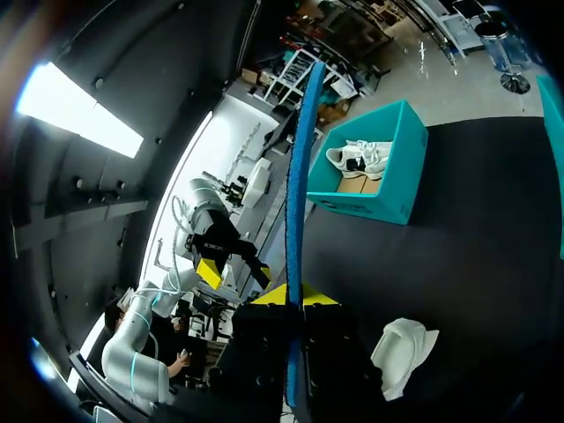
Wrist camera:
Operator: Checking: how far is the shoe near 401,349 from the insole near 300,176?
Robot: 32.8 centimetres.
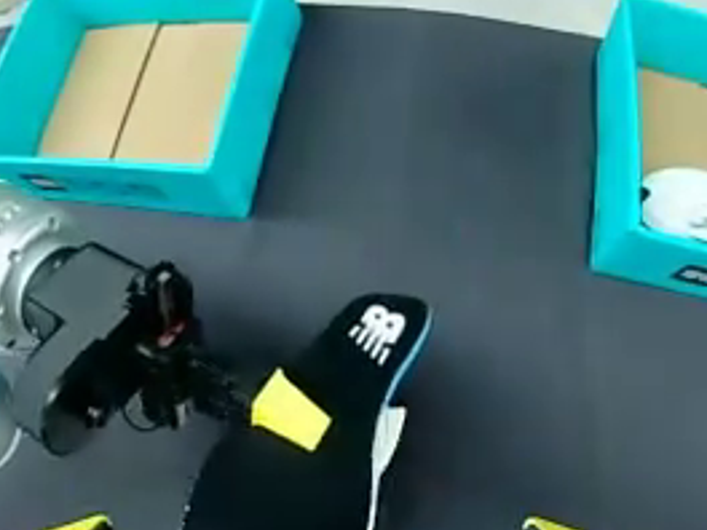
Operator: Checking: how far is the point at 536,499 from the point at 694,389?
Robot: 22.3 centimetres.
